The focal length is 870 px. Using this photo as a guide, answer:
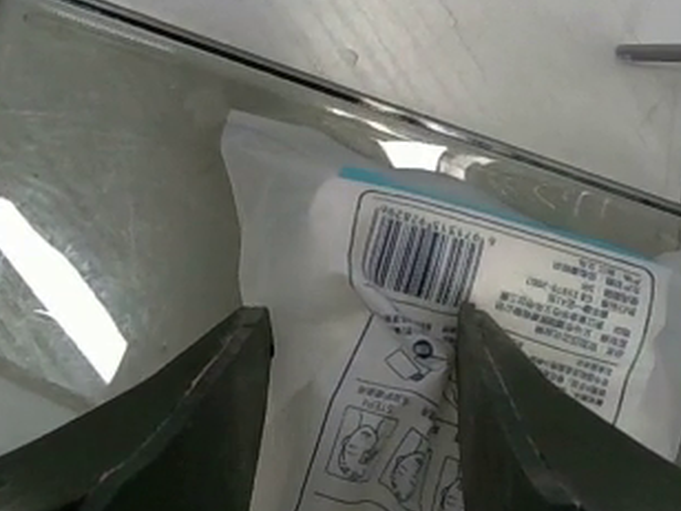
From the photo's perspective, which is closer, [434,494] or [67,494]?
[67,494]

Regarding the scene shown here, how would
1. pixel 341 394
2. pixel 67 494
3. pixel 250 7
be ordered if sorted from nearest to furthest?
pixel 67 494
pixel 341 394
pixel 250 7

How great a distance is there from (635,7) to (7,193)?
13.0 cm

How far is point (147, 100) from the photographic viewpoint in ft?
0.54

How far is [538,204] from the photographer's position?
0.18 metres

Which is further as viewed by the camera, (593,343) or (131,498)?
(593,343)

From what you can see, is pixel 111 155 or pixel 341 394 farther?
pixel 111 155

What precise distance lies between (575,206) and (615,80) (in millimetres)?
28

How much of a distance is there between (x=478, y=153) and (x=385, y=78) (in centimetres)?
2.5

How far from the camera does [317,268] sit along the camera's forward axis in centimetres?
14.4

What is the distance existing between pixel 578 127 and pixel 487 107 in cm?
2.0

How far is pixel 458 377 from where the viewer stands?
0.442 feet

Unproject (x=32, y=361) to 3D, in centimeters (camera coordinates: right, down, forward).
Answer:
(-6.0, 2.1, 17.4)

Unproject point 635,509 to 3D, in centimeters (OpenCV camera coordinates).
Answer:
(2.4, 2.0, 6.8)

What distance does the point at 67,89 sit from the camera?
16.3 cm

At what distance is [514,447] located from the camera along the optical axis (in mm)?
87

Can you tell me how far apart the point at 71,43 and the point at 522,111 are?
0.09 metres

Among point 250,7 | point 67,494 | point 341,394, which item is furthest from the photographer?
point 250,7

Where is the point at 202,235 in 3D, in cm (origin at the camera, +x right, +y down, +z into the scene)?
(-2.7, -0.4, 17.3)

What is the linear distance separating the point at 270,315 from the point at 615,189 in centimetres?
8.3

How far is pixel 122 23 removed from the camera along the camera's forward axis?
0.531 ft

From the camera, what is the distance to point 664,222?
185mm

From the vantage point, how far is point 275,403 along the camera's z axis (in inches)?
5.67
